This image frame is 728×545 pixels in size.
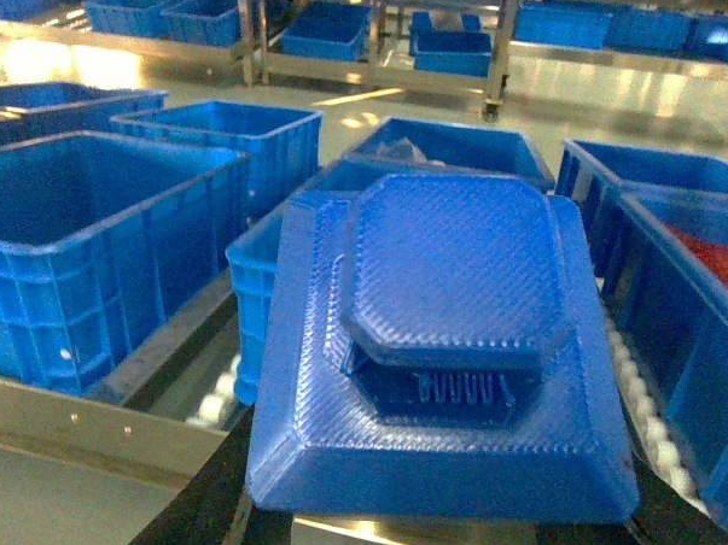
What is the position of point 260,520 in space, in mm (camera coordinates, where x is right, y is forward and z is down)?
(-14, 66, 34)

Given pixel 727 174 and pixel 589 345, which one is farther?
pixel 727 174

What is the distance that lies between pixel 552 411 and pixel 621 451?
0.033 feet

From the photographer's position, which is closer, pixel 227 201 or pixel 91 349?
pixel 91 349

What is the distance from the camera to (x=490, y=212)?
2.68 inches

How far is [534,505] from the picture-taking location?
6.1 centimetres

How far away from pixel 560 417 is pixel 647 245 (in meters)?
0.662

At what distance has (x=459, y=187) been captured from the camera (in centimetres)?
7.0

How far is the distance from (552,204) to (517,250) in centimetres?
1.1

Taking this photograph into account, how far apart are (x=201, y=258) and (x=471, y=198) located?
2.106 feet

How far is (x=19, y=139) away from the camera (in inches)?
35.62

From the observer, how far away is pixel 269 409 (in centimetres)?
6.2

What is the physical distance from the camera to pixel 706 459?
43.3 cm

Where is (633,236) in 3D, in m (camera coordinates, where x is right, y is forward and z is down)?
(0.383, 0.683, -0.051)

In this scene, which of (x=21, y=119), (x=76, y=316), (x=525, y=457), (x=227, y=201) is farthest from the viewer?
(x=21, y=119)

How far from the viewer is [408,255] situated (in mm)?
63

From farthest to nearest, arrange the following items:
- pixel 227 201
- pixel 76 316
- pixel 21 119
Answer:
1. pixel 21 119
2. pixel 227 201
3. pixel 76 316

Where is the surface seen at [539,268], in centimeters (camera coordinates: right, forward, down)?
(2.3, 6.3, -0.1)

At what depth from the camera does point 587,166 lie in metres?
0.920

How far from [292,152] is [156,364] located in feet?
2.177

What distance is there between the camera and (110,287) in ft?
1.575

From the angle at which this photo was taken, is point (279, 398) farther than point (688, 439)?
No

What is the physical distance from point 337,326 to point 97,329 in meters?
0.487
